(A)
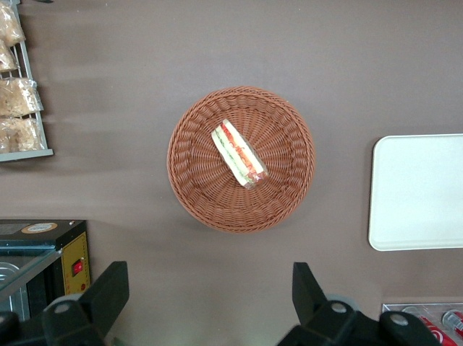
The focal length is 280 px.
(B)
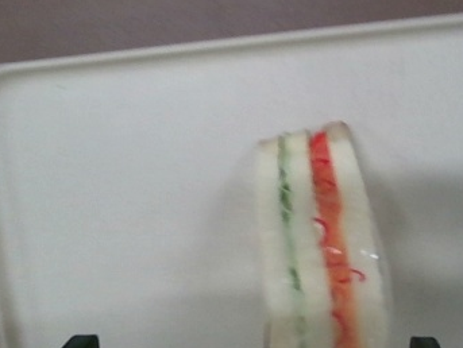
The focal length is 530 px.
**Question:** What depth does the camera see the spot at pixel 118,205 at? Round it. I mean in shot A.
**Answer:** 24 inches

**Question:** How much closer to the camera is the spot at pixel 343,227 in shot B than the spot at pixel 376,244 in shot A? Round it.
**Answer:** 17 inches

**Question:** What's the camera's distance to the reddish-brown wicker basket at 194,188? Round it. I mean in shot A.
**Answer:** 24 inches

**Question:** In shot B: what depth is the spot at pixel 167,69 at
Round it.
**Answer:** 11 inches

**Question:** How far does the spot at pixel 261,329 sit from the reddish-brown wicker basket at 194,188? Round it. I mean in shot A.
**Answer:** 15 inches

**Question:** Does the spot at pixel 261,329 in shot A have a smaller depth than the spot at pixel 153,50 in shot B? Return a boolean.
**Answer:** false

